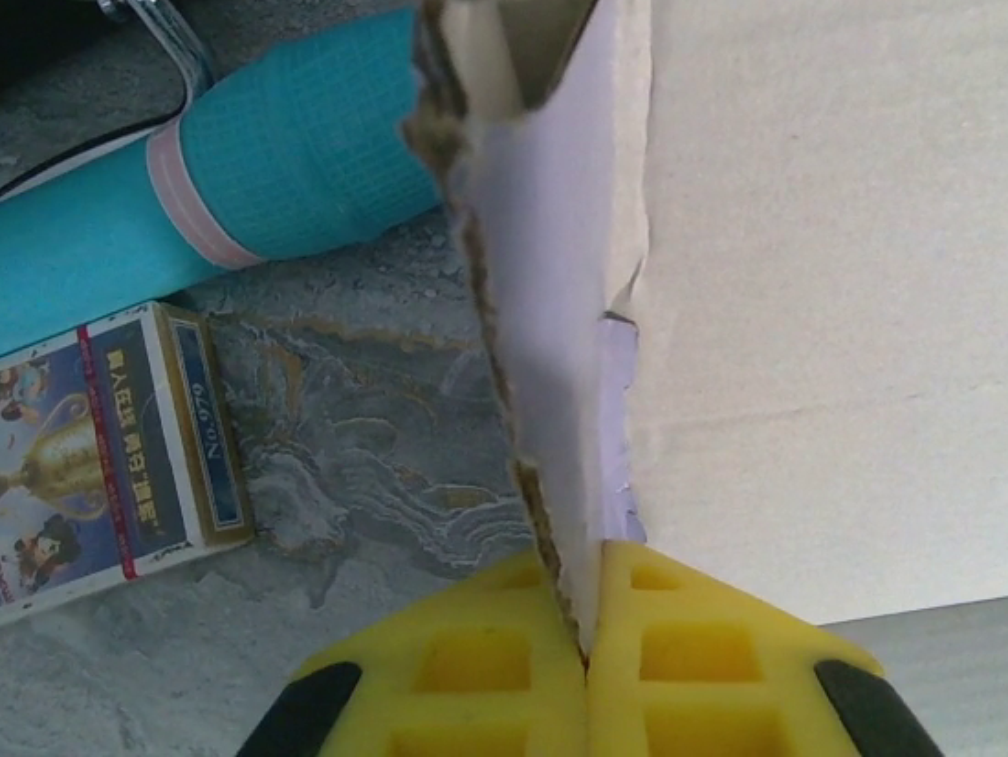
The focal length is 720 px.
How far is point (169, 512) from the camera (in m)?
0.157
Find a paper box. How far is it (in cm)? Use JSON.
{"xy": [110, 481], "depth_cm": 16.0}
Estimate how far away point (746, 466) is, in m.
0.140
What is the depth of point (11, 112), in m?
0.200
